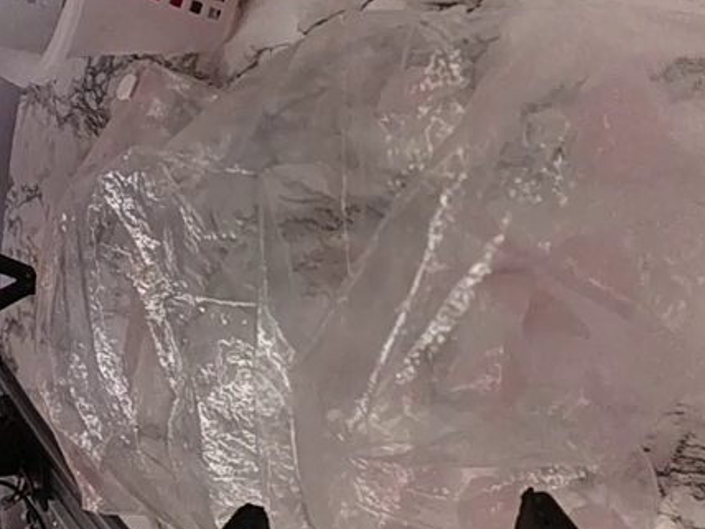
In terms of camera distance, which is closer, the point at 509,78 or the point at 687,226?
the point at 687,226

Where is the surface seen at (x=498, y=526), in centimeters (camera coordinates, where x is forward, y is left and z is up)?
(18.0, -5.0, -9.2)

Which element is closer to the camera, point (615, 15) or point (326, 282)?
point (615, 15)

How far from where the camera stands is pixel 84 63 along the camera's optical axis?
460 mm

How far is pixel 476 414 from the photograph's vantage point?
0.616ft

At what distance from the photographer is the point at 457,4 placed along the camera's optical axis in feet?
0.64

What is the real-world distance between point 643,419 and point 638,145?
8.2cm

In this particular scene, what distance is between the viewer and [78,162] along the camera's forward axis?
45.3 cm

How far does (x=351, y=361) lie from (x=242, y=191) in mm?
107

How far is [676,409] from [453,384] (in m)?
0.08

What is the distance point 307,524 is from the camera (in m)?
0.24

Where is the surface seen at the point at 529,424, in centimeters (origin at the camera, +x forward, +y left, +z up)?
(17.5, -5.8, -5.3)

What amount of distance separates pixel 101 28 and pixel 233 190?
102 mm

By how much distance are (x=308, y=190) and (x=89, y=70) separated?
1.074 ft

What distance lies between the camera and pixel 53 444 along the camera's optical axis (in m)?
0.51

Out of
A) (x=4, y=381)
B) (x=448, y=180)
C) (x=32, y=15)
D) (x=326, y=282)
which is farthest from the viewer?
(x=4, y=381)

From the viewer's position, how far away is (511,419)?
0.18m

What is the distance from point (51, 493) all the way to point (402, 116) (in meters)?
0.55

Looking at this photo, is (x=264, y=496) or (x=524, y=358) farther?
(x=264, y=496)

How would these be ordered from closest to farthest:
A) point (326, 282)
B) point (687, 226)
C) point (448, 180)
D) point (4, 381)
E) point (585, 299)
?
point (687, 226)
point (585, 299)
point (448, 180)
point (326, 282)
point (4, 381)

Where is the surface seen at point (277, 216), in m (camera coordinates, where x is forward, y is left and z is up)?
(0.262, 0.035, 0.022)

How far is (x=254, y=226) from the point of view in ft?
0.89

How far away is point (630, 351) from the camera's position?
0.15 m
